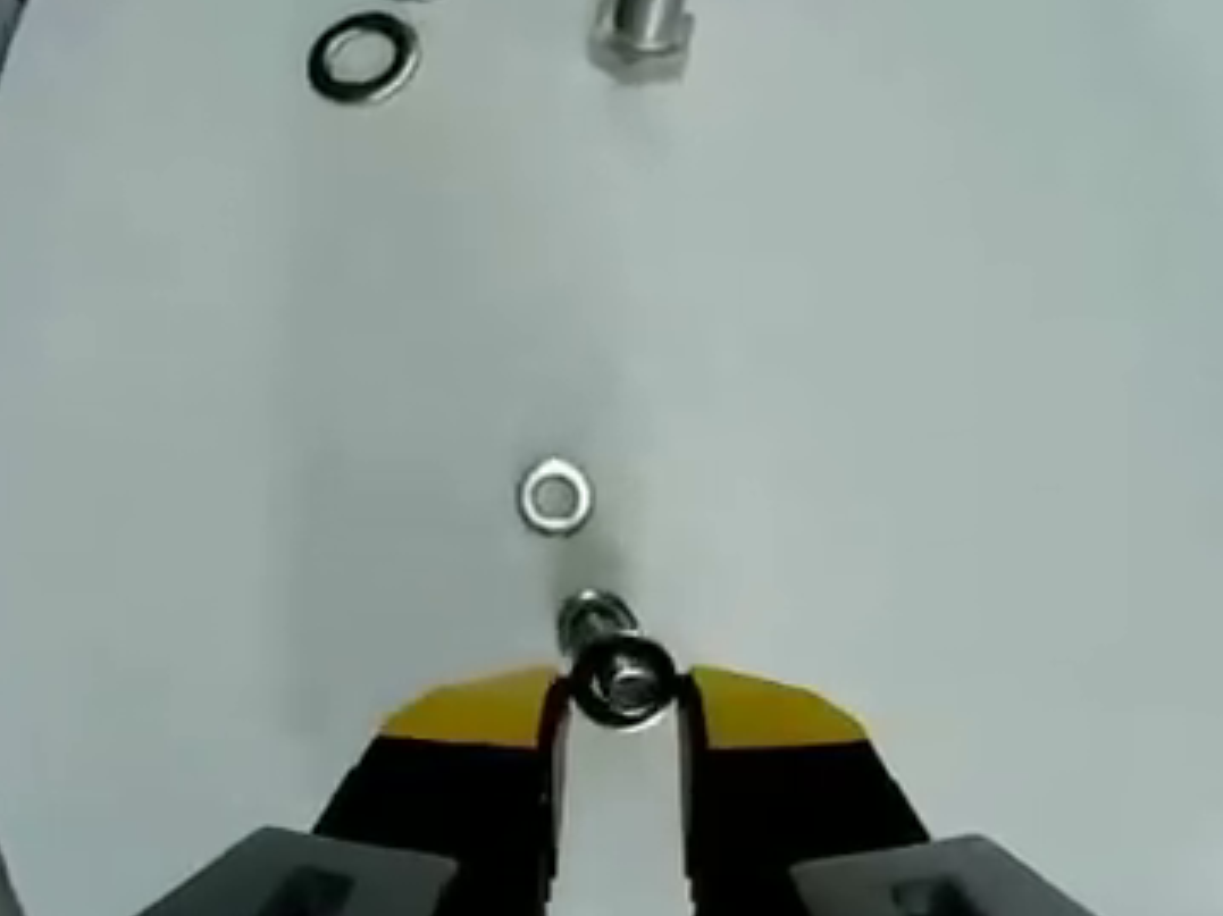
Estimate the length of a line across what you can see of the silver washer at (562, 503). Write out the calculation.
Actual size ≈ 2.1 cm
Opposite edges: (528, 469), (585, 527)
Size in the image = √((585 - 528)² + (527 - 469)²) = 81 px
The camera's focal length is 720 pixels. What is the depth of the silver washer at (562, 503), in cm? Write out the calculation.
Distance from the camera = focal length · actual size / size in the image = 720 · 2.1 / 81 = 18.7 cm
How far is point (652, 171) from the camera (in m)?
0.203
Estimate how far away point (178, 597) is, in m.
0.163
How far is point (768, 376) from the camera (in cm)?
19.2
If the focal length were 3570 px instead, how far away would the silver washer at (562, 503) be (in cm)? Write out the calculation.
Distance from the camera = focal length · actual size / size in the image = 3570 · 2.1 / 81 = 92.6 cm
